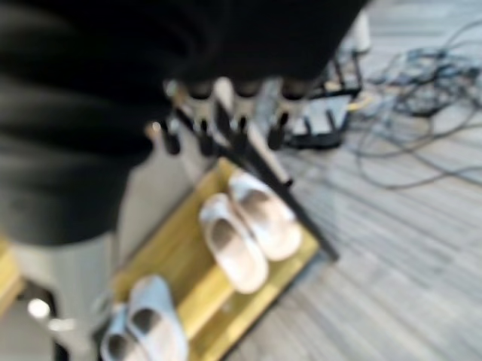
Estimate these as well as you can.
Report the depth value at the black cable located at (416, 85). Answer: It's about 99.9 centimeters away.
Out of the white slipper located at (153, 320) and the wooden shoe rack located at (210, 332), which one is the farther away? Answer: That would be the wooden shoe rack.
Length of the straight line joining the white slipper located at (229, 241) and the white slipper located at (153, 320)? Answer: I'd say 25.6 centimeters.
